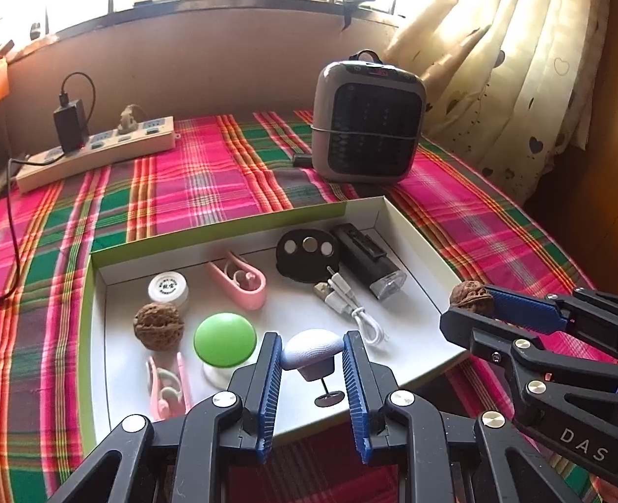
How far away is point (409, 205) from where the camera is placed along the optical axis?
12.32 inches

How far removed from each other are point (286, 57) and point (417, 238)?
458mm

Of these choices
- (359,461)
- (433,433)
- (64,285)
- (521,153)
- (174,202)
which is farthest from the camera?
(521,153)

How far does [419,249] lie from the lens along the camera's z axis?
22.2 cm

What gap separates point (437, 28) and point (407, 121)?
0.38 meters

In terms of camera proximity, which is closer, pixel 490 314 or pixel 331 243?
pixel 490 314

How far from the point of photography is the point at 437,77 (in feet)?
1.52

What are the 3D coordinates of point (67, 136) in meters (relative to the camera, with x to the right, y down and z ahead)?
(-0.325, -0.159, 0.291)

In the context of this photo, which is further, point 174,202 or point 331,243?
point 174,202

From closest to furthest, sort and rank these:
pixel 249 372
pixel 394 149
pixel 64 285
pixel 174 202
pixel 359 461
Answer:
pixel 249 372 → pixel 359 461 → pixel 64 285 → pixel 174 202 → pixel 394 149

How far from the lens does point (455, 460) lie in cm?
6.0

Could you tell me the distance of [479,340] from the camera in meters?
0.11

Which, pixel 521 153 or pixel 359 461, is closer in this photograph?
pixel 359 461

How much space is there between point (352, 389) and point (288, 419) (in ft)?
0.26

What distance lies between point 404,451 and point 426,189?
33.7 centimetres

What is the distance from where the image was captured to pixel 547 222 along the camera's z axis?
30.66 inches

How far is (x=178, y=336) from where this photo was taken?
16.2 cm

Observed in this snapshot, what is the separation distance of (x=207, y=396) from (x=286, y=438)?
0.193ft

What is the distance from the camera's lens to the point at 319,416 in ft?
0.49

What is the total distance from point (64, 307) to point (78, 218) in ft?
0.39

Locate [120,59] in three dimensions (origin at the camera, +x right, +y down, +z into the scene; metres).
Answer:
(-0.332, -0.345, 0.380)

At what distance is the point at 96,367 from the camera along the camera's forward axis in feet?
0.45

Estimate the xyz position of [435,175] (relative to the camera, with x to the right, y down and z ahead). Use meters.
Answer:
(0.175, -0.107, 0.386)
